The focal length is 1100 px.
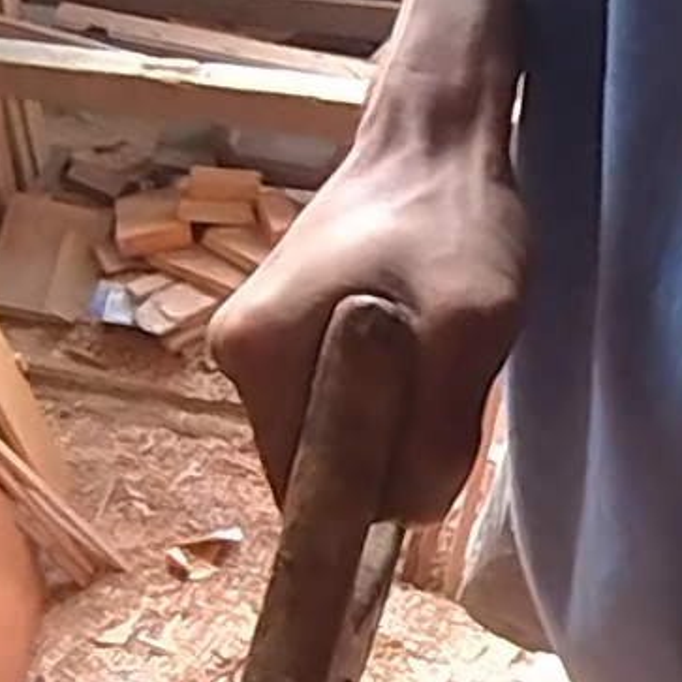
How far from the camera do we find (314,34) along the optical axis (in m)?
1.913

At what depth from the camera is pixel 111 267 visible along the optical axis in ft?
5.496

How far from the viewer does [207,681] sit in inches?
50.91

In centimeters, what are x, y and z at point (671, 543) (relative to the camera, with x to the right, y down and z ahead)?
(9.1, 5.7, 31.0)

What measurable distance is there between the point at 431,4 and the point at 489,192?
60mm

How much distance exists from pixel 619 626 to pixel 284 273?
189 mm

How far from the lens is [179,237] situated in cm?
165.3

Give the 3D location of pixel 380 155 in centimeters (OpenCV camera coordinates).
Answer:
(0.9, -4.7, 29.4)

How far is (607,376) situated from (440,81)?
9.1 cm

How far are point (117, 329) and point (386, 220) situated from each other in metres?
1.459

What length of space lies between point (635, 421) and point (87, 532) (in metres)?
1.291

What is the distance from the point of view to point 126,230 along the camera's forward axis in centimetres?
166.8

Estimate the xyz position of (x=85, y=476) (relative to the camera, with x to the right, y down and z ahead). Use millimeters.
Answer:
(-382, 201, 1601)

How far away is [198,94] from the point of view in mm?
1642

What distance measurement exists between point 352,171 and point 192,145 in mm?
1419

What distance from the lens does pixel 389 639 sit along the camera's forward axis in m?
1.325

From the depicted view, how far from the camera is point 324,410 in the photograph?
0.842 ft

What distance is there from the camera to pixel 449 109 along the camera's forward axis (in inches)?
11.47

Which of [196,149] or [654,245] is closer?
[654,245]
